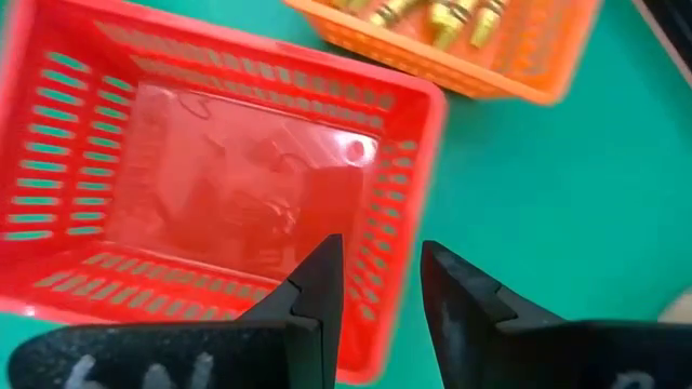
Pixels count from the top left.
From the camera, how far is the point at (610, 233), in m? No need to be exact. 0.18 m
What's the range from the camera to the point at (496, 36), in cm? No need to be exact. 17 cm
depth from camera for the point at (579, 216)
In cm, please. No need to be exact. 18 cm
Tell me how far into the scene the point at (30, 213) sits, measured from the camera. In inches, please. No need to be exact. 5 in
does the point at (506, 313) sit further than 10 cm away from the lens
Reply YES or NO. NO
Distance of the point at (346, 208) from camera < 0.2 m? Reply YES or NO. YES
